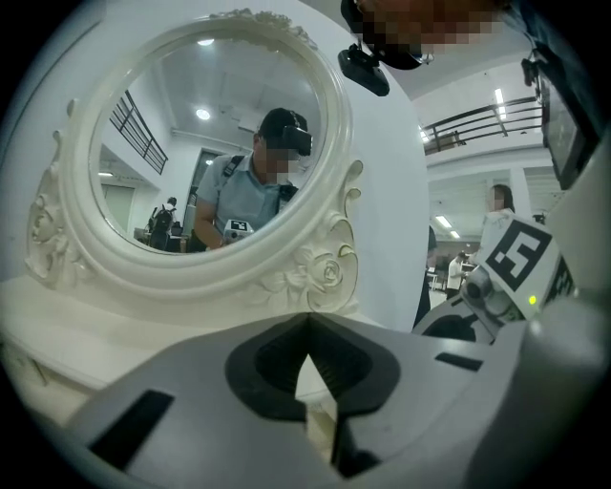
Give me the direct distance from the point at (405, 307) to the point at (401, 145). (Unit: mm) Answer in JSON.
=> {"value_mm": 612}
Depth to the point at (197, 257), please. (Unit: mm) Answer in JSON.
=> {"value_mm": 145}
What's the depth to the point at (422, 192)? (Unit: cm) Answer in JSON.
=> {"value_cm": 51.2}
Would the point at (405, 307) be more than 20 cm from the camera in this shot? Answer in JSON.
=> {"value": true}
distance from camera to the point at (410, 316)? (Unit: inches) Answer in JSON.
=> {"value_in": 19.8}
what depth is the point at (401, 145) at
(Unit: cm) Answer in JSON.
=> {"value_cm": 42.1}
